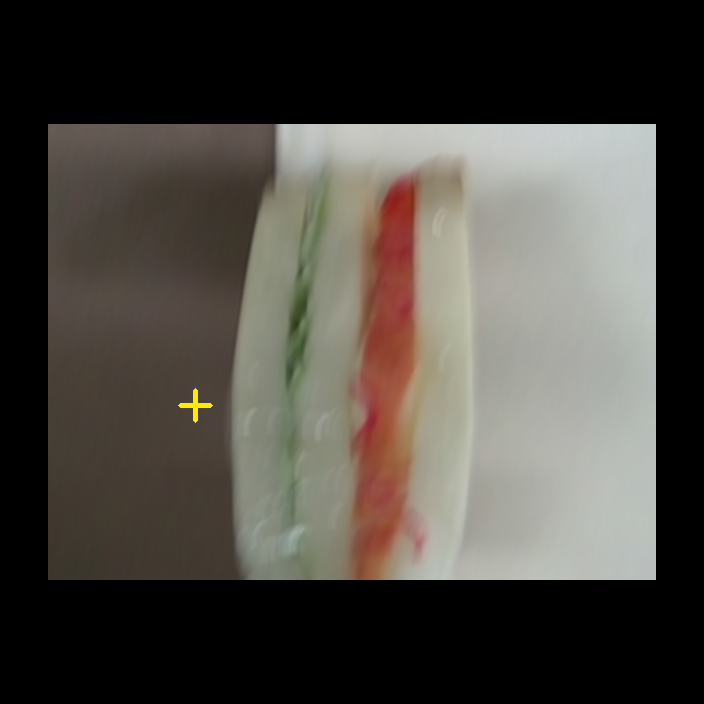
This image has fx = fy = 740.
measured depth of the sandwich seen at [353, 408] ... 5.2 in
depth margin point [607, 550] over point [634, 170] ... 1.3 in
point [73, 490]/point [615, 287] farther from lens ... point [73, 490]
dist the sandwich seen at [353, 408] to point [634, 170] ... 4.4 in
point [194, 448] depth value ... 9.4 in
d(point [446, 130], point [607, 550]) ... 5.4 in
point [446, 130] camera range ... 7.8 in
